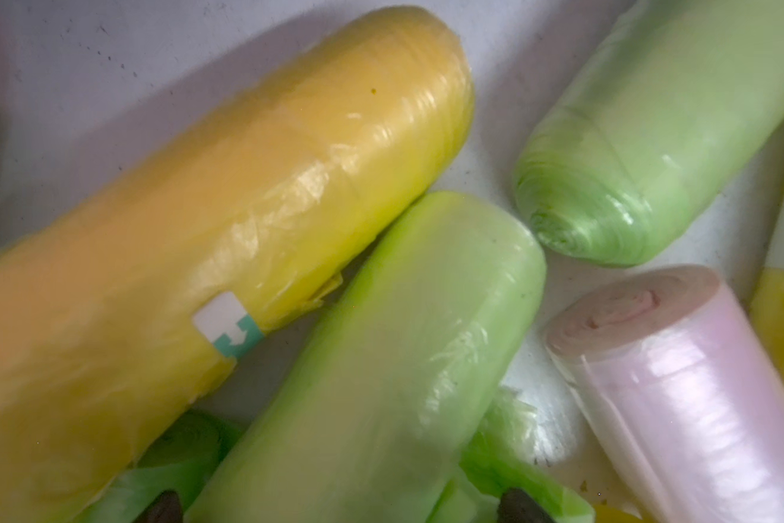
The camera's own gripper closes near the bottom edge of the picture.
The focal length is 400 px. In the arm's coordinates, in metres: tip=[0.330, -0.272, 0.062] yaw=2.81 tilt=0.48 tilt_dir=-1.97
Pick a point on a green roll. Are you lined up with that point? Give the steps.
Green roll: at (369, 385)
Spot straight below the gripper: (338, 516)
Offset right in the image ≈ 0.007 m
Offset up in the image ≈ 0.029 m
Image right, in the arm's axes = (cos(yaw), sin(yaw)) = (cos(2.81), sin(2.81)) = (-0.946, 0.326)
Image up, in the arm's axes = (-sin(yaw), cos(yaw)) = (-0.326, -0.946)
Move = offset right × image right + offset up × image up = 0.007 × (-0.946, 0.326) + 0.029 × (-0.326, -0.946) = (-0.016, -0.025) m
New position = tip + move = (0.330, -0.272) + (-0.016, -0.025) = (0.314, -0.297) m
Length of the move = √((-0.016)² + (-0.025)²) = 0.030 m
Lined up (within 0.02 m)? 0.030 ≥ 0.02, so no
